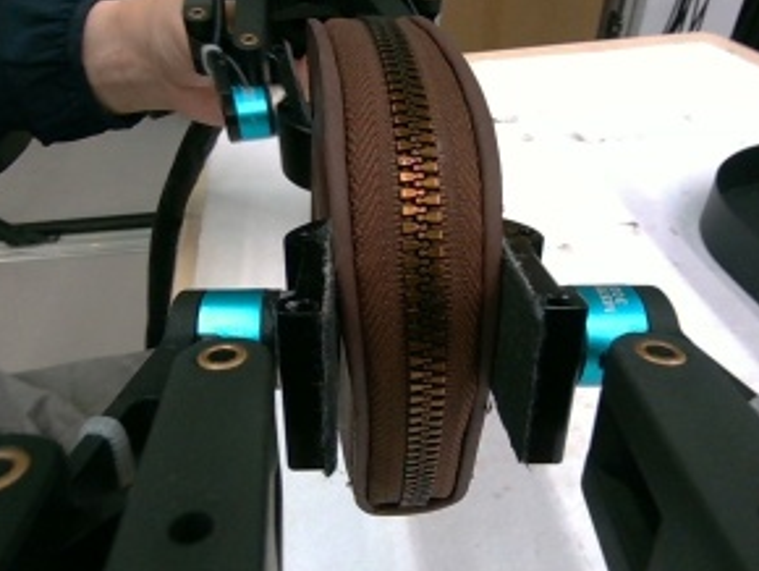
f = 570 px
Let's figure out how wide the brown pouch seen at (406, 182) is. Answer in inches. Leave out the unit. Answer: 1.1
